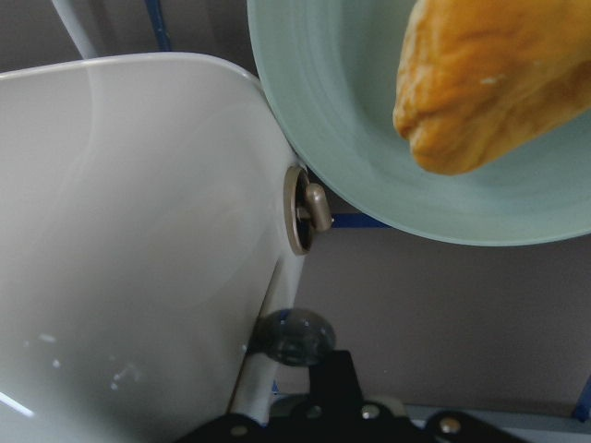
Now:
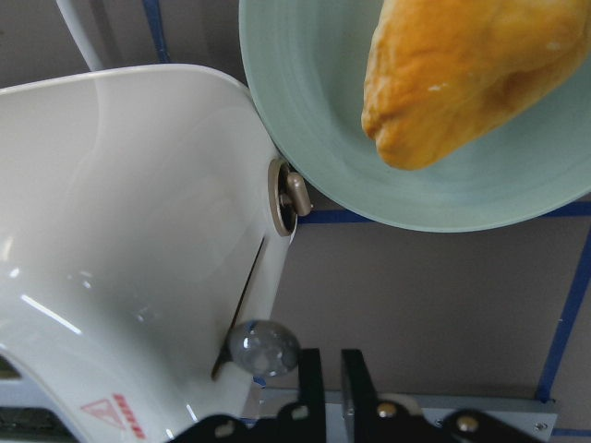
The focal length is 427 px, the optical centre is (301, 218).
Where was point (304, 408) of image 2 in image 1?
on the gripper
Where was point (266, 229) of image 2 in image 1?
[281, 249]
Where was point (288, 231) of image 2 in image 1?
[304, 249]
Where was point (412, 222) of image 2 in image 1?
[448, 234]
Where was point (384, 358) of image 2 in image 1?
[408, 372]
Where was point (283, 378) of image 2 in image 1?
[297, 384]
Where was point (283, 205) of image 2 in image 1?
[299, 219]
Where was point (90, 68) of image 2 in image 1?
[81, 55]
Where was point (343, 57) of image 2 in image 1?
[371, 41]
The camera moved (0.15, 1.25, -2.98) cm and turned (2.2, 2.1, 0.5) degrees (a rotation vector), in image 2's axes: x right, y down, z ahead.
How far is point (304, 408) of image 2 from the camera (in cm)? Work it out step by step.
In image 1: it moves with the camera, so can't triangulate
Depth ≈ 11.4 cm
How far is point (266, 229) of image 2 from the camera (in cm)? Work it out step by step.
In image 1: (281, 249)
Lens distortion: small
Corrected for the turn = (281, 249) rotated by (-2.2, -2.1, -0.5) degrees = (266, 266)
Parallax in y = 266 − 229 = 37 px
Pixels from centre = 266 − 218 = 48 px
Depth = (focal length × move down − pixels from centre × move ahead) ÷ parallax = (427 × 1.25 − 48 × (-2.98)) ÷ 37 = (533.75 − (-143.04)) ÷ 37 = 676.79 ÷ 37 = 18.3 cm
